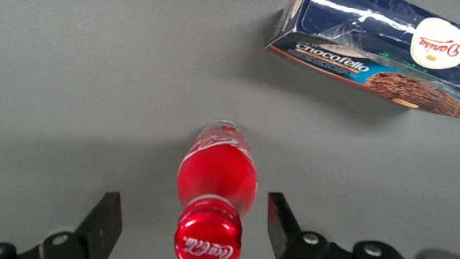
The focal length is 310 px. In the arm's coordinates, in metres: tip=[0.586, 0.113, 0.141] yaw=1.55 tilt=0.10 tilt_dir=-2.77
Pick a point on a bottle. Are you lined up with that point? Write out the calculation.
Bottle: pixel (217, 176)
Where the gripper would land: (190, 202)
Offset right in the picture: about 0.013 m
Offset up in the picture: about 0.009 m
Picture right, in the arm's axes = (cos(yaw), sin(yaw)) = (cos(1.55), sin(1.55)) = (0.021, 1.000)
Picture up, in the arm's axes = (-sin(yaw), cos(yaw)) = (-1.000, 0.021)
Move = offset right * picture right + offset up * picture up = 0.013 * (0.021, 1.000) + 0.009 * (-1.000, 0.021) = (-0.009, 0.013) m
Target = tip + move = (0.586, 0.113) + (-0.009, 0.013) = (0.577, 0.126) m
Length of the move = sqrt((-0.009)^2 + 0.013^2) = 0.016 m
Lined up (within 0.02 m)? 0.016 < 0.02, so yes
